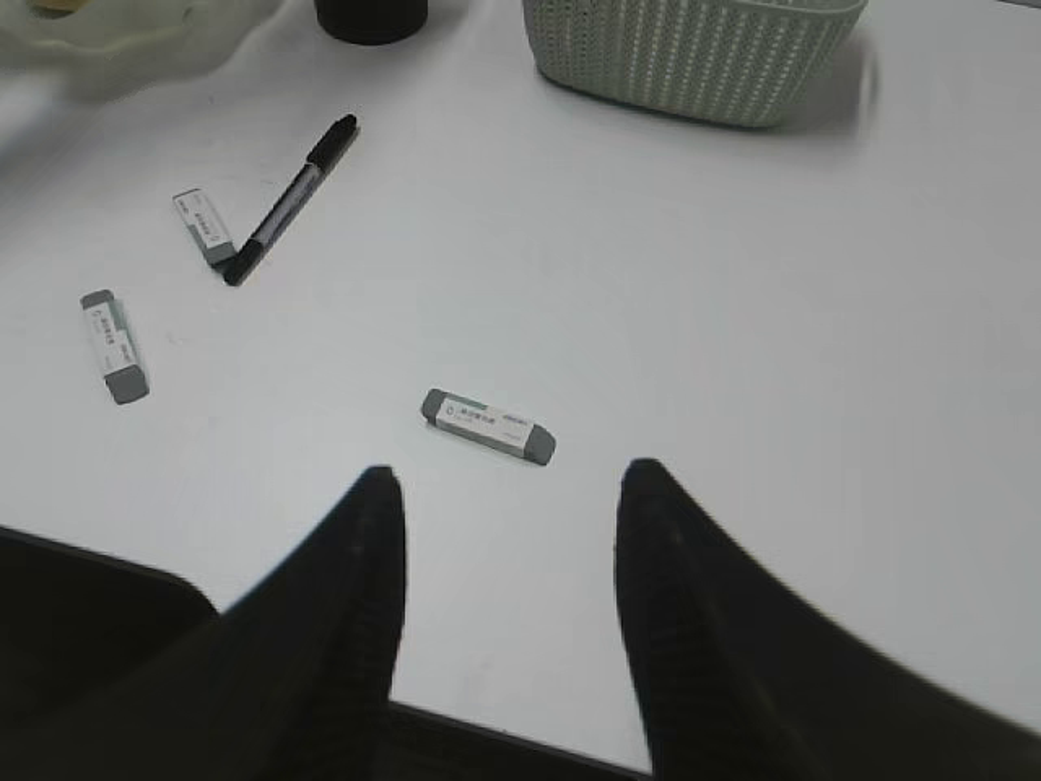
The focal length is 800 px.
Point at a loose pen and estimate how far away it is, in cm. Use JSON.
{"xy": [295, 199], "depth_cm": 43.4}
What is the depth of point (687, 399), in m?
0.38
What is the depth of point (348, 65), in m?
0.51
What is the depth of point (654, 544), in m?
0.10
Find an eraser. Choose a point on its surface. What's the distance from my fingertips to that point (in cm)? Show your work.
Where the fingertips would meet: at (516, 527), depth ≈ 12.1 cm
Eraser: at (490, 423), depth ≈ 35.8 cm
Forward = object depth - fingertip depth = 35.8 - 12.1 = 23.7 cm
Right of the fingertips ≈ -1.4 cm
Down from the fingertips ≈ 0.3 cm
Straight-line distance = sqrt(forward^2 + right^2 + down^2) = sqrt(23.7^2 + (-1.4)^2 + 0.3^2) = 23.7 cm
